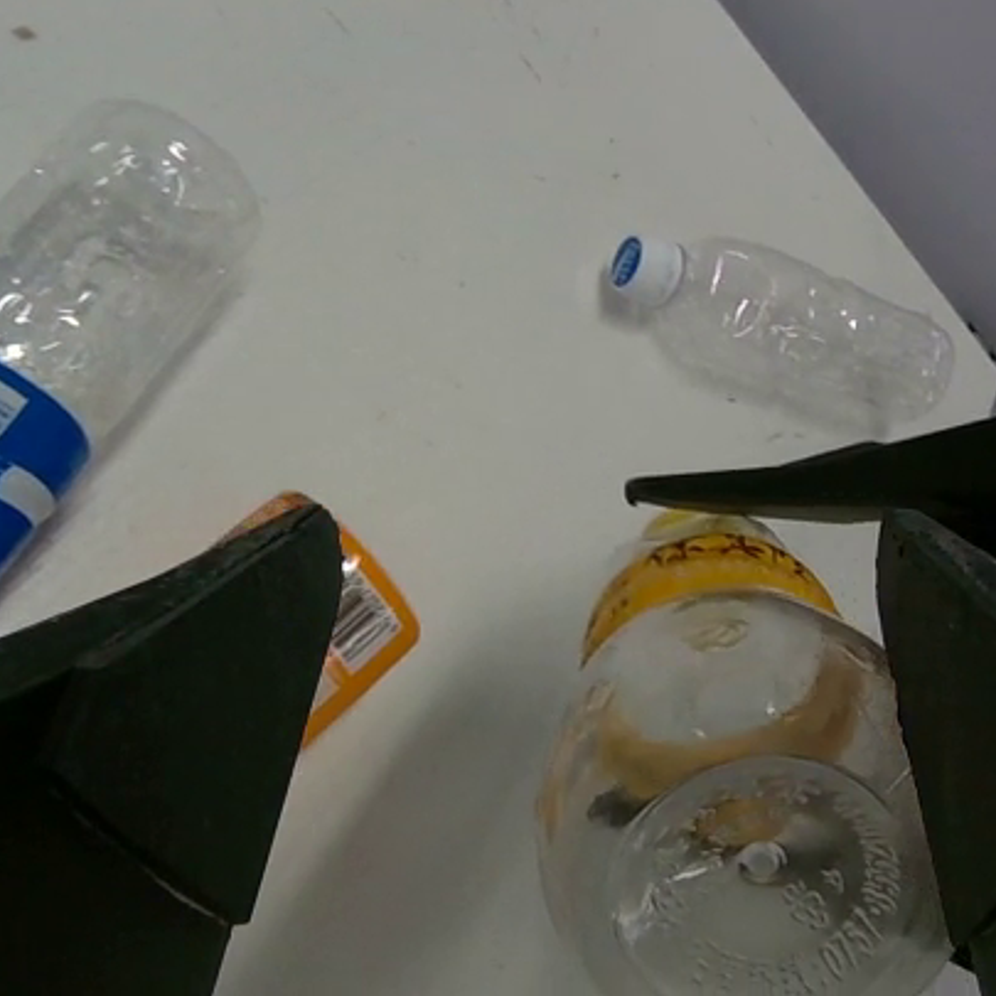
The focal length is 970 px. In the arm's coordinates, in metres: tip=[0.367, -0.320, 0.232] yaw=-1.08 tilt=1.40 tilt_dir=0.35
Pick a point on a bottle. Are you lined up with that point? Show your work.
Bottle: pixel (758, 323)
Where the gripper would land if lowered straight down: (190, 715)
Error right in the image ≈ 0.209 m
Error up in the image ≈ 0.201 m
Image right, in the arm's axes = (cos(yaw), sin(yaw)) = (cos(-1.08), sin(-1.08)) = (0.471, -0.882)
Image up, in the arm's axes = (-sin(yaw), cos(yaw)) = (0.882, 0.471)
Move = error right * image right + error up * image up = 0.209 * (0.471, -0.882) + 0.201 * (0.882, 0.471) = (0.276, -0.090) m
Goal = tip + move = (0.367, -0.320) + (0.276, -0.090) = (0.643, -0.410) m
Length of the move = sqrt(0.276^2 + (-0.090)^2) = 0.290 m
Lined up (within 0.02 m)? 0.290 >= 0.02, so no
